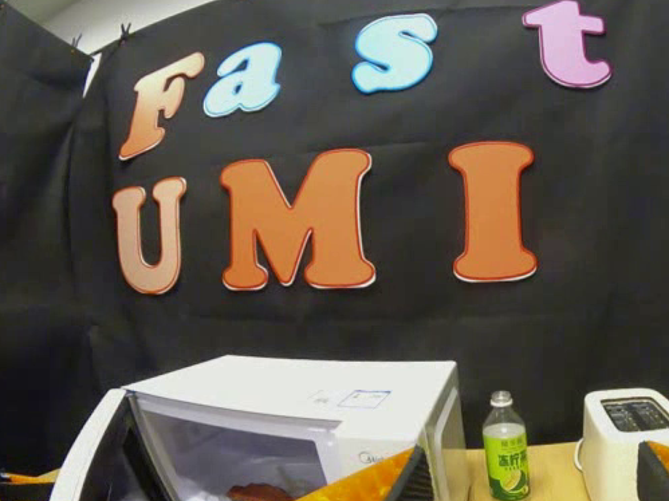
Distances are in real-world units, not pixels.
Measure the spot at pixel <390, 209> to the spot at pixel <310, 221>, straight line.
178 mm.
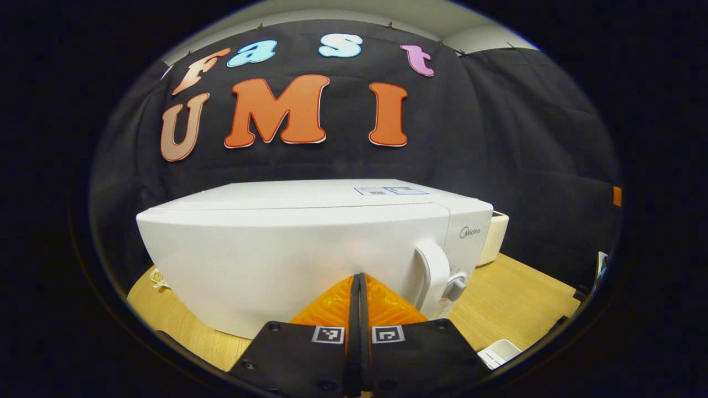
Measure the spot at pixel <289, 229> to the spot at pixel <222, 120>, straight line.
648 mm.
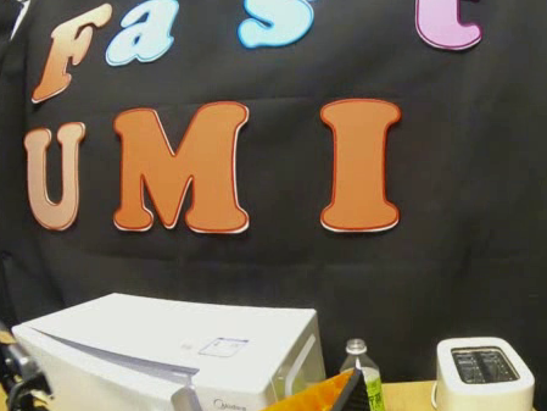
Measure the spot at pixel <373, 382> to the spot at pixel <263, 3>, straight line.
952 mm.
